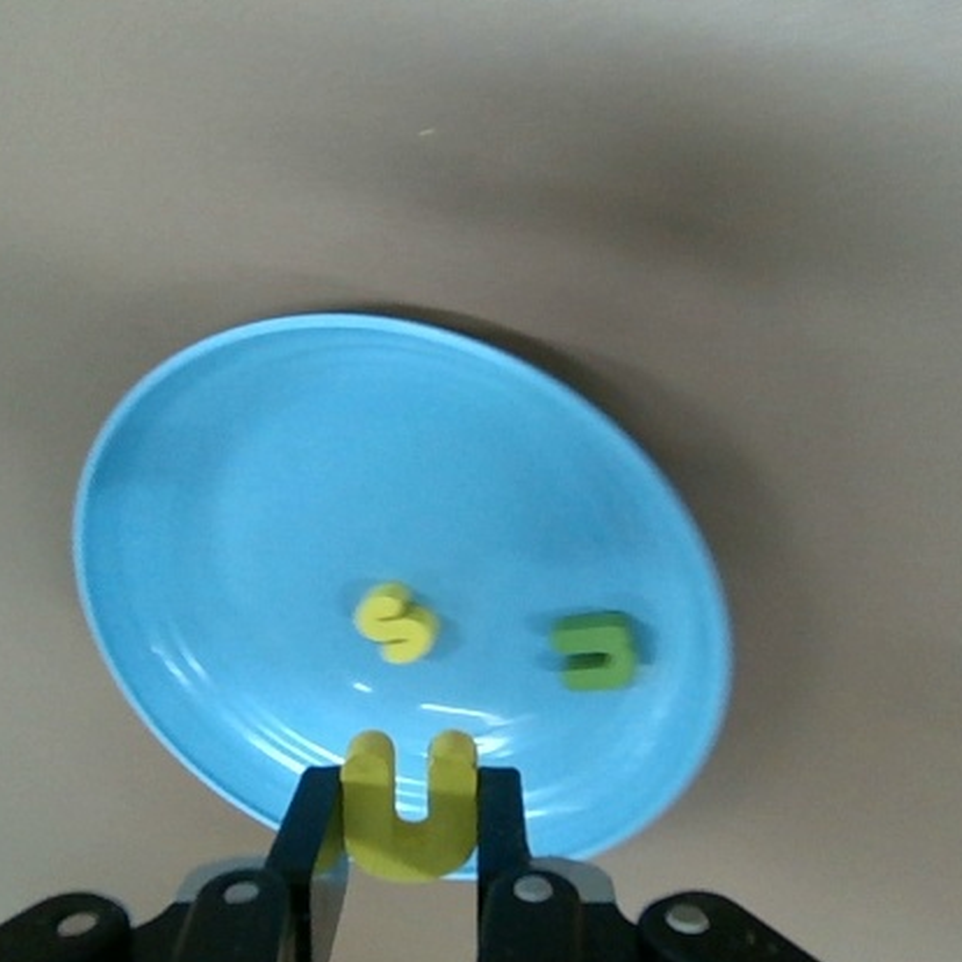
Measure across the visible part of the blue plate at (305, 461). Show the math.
Real size: about 19.1 cm
Opposite edges: (75, 543), (727, 614)
Apparent size = sqrt((727 - 75)^2 + (614 - 543)^2) = 656 px
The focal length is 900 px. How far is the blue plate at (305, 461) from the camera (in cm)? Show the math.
Distance = focal length * real size / apparent size = 900 * 19.1 / 656 = 26.2 cm
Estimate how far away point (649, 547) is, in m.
0.246
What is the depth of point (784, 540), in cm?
24.7
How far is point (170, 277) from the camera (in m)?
0.252
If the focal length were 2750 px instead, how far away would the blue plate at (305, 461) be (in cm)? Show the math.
Distance = focal length * real size / apparent size = 2750 * 19.1 / 656 = 80.1 cm
